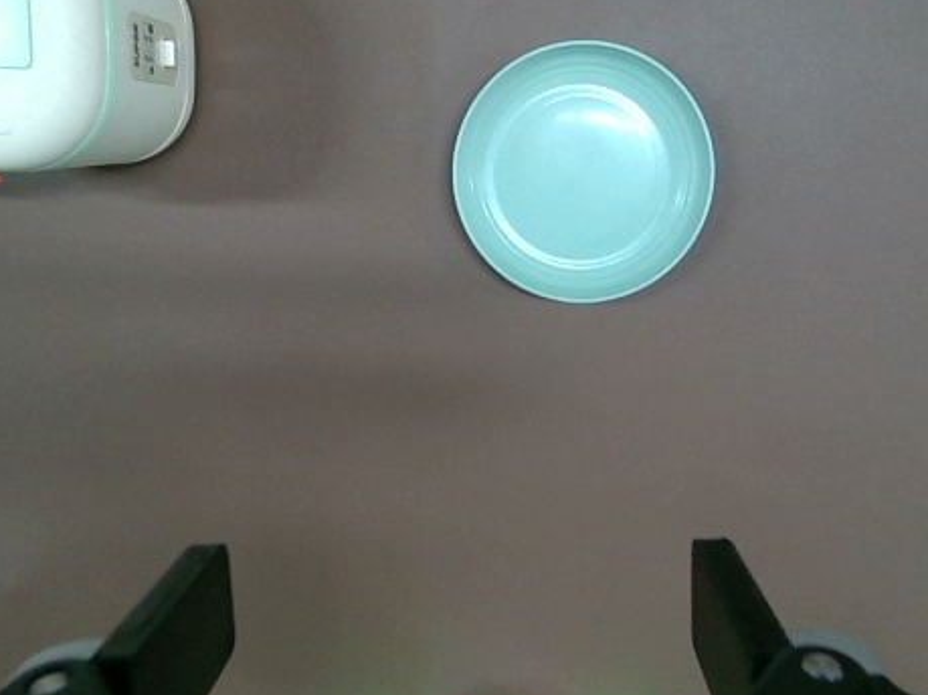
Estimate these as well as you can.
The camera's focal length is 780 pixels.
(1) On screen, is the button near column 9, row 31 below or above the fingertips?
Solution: Above
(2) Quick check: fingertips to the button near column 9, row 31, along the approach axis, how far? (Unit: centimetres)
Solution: Around 29.6 cm
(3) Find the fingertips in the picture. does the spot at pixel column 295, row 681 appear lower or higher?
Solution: Lower
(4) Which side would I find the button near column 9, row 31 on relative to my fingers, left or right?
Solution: Left
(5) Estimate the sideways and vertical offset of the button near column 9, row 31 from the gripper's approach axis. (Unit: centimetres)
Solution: 27.6 cm left, 14.8 cm up
